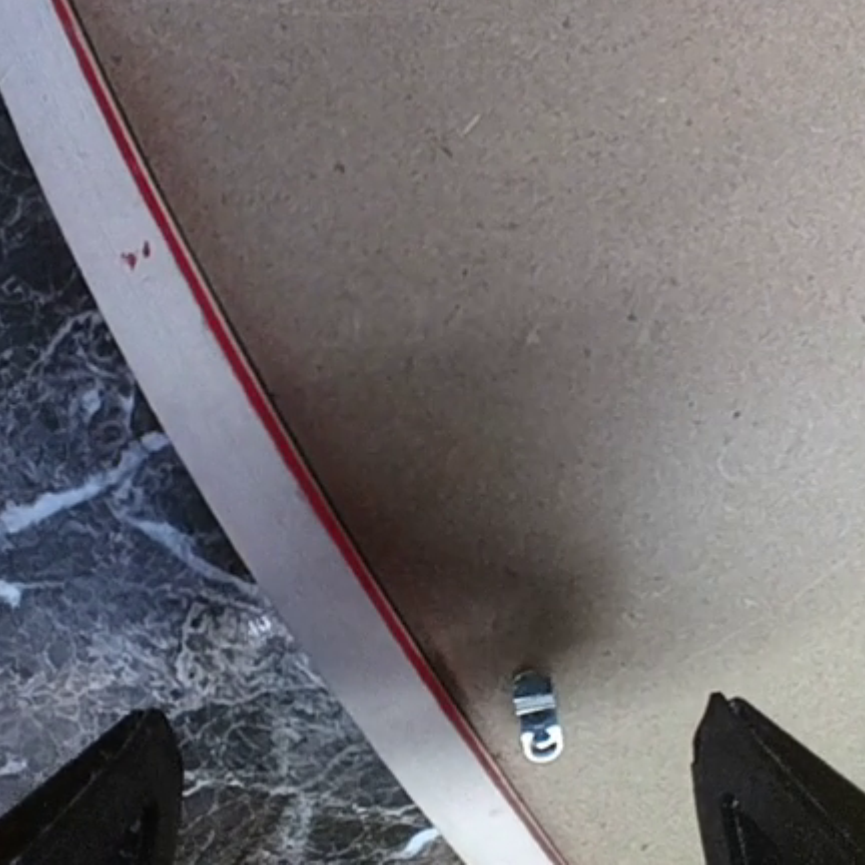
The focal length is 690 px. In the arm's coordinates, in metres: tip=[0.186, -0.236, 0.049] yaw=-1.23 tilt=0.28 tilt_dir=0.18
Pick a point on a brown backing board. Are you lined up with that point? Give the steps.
Brown backing board: pixel (633, 239)
Where the gripper would land: (432, 679)
Gap right in the picture ≈ 0.035 m
Gap up in the picture ≈ 0.075 m
Picture right, in the arm's axes = (cos(yaw), sin(yaw)) = (cos(-1.23), sin(-1.23)) = (0.334, -0.942)
Picture up, in the arm's axes = (-sin(yaw), cos(yaw)) = (0.942, 0.334)
Move = gap right × picture right + gap up × picture up = 0.035 × (0.334, -0.942) + 0.075 × (0.942, 0.334) = (0.082, -0.008) m
Goal = tip + move = (0.186, -0.236) + (0.082, -0.008) = (0.268, -0.244) m
Distance to move = √(0.082² + (-0.008)²) = 0.082 m
Lined up (within 0.02 m)? 0.082 ≥ 0.02, so no
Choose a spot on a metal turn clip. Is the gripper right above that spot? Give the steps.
Metal turn clip: pixel (531, 689)
Where the gripper would land: (432, 679)
Gap right in the picture ≈ 0.019 m
Gap up in the picture ≈ -0.008 m
Picture right, in the arm's axes = (cos(yaw), sin(yaw)) = (cos(-1.23), sin(-1.23)) = (0.334, -0.942)
Picture up, in the arm's axes = (-sin(yaw), cos(yaw)) = (0.942, 0.334)
Move = gap right × picture right + gap up × picture up = 0.019 × (0.334, -0.942) + (-0.008) × (0.942, 0.334) = (-0.001, -0.021) m
Goal = tip + move = (0.186, -0.236) + (-0.001, -0.021) = (0.185, -0.257) m
Distance to move = √((-0.001)² + (-0.021)²) = 0.021 m
Lined up (within 0.02 m)? 0.021 ≥ 0.02, so no
